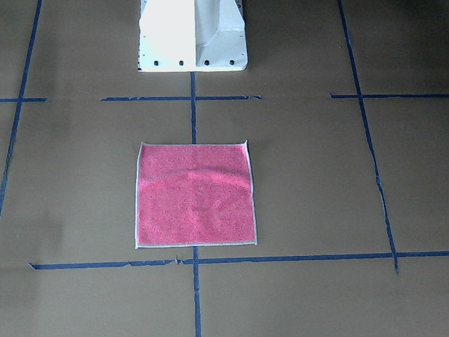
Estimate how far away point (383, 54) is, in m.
1.08
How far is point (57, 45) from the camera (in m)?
1.04
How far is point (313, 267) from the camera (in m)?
0.84
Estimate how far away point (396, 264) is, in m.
0.85
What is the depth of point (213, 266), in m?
0.83
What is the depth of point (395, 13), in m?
1.14
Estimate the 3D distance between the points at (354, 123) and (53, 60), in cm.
73.3
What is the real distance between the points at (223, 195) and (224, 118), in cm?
19.9
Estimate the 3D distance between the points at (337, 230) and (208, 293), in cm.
29.6
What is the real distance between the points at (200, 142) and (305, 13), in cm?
49.4
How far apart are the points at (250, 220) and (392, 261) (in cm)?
29.6
